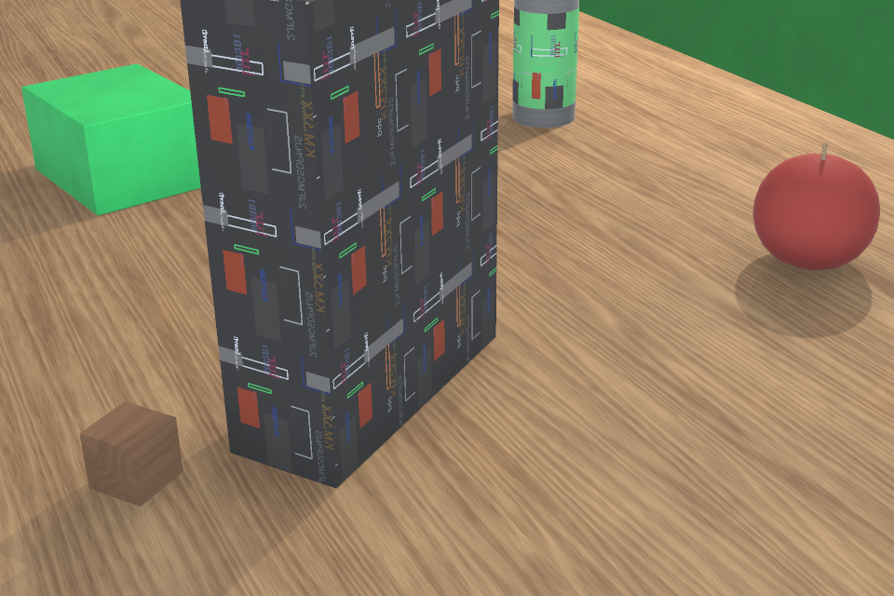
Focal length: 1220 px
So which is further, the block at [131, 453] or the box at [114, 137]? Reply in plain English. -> Of the block at [131, 453] and the box at [114, 137], the more distant from the viewpoint is the box.
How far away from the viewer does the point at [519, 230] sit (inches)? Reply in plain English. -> In camera coordinates, the point at [519, 230] has a depth of 31 inches.
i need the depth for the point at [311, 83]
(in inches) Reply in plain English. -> The camera's distance to the point at [311, 83] comes out to 18 inches.
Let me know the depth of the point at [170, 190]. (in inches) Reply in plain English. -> Seen from the camera, the point at [170, 190] lies at a depth of 33 inches.
